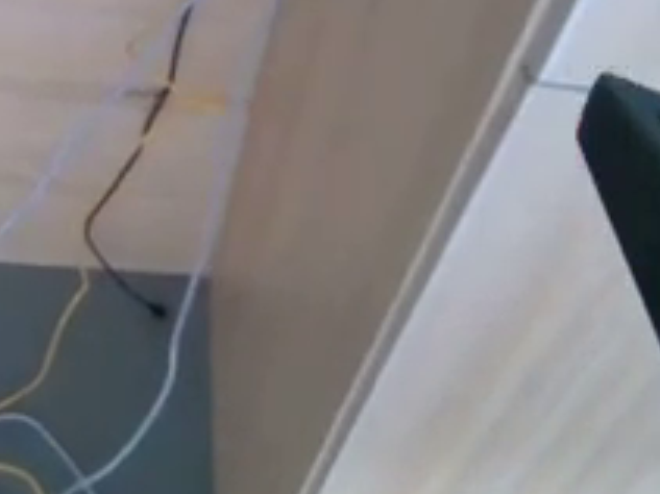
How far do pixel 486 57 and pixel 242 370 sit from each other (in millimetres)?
624

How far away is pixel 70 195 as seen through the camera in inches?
48.23

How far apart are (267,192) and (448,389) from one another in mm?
380

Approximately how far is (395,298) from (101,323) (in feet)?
2.415

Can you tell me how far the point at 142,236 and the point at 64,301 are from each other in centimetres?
12.9

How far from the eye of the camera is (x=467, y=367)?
0.662 m

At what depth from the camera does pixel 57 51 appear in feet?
3.464

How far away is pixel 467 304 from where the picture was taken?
0.612 m

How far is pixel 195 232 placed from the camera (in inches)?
51.11

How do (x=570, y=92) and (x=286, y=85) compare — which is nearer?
(x=570, y=92)

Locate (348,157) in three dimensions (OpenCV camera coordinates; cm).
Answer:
(1.0, -6.1, 73.9)

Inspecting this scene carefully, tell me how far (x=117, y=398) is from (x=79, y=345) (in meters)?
0.082

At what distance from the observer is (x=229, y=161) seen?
1203mm

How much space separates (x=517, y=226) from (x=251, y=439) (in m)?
0.525

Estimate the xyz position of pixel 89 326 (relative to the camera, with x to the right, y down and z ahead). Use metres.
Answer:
(-0.299, 0.101, 1.284)

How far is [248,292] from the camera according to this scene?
1.076m

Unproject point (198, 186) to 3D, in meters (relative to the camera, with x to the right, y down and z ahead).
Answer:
(-0.157, -0.070, 1.234)

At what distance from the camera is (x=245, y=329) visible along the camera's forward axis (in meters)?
1.065

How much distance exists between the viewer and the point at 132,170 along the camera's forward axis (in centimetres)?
120.4
